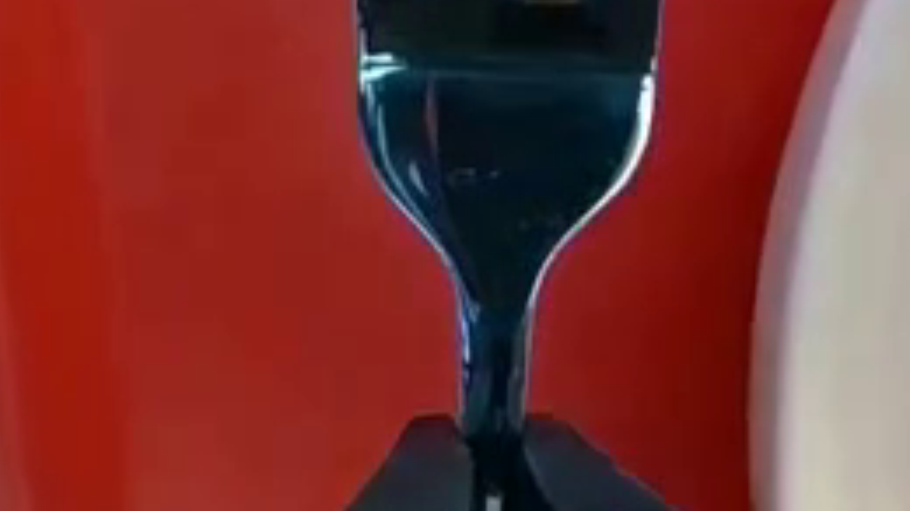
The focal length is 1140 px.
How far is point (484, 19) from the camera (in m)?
0.094
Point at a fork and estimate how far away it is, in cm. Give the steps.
Position in the image: (505, 68)
Edge pixels: (358, 61), (652, 61)
Span in the image = 652 - 358 = 294 px
Actual span ≈ 2.4 cm
Distance = focal length * actual span / span in the image = 1140 * 2.4 / 294 = 9.3 cm
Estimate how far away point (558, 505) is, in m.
0.084
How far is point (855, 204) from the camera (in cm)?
16.7
